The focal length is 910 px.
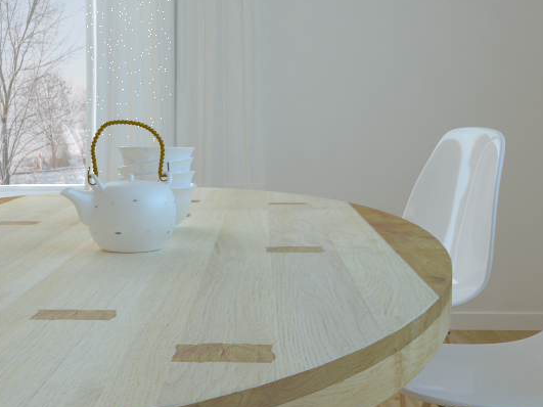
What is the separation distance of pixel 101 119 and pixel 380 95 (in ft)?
3.93

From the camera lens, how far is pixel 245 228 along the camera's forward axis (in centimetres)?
173

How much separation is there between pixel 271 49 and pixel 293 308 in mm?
3003

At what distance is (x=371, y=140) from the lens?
13.0 ft

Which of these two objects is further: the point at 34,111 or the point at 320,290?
the point at 34,111

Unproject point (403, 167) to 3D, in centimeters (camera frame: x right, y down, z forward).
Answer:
(56, -16, 397)

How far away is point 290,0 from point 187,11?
44cm

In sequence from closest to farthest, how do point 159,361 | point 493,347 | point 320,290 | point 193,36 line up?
point 159,361 → point 320,290 → point 493,347 → point 193,36

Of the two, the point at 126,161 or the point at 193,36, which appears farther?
the point at 193,36

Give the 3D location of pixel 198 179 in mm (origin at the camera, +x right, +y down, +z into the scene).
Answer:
(-311, -103, 3867)

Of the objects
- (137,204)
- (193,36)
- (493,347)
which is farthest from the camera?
(193,36)

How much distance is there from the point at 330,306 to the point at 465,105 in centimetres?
306

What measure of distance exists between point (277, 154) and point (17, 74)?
123 centimetres

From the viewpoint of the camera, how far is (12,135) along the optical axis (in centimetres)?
404

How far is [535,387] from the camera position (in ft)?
5.55

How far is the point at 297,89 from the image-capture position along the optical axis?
155 inches

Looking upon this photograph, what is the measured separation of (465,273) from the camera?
2.40m

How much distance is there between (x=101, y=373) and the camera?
0.75m

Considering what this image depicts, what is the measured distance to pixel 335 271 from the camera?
4.14 ft

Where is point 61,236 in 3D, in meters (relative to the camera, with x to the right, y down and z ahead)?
(-0.38, 0.06, 1.62)

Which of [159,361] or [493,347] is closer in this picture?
[159,361]

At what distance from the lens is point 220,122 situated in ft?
12.7

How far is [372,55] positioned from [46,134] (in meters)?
1.48
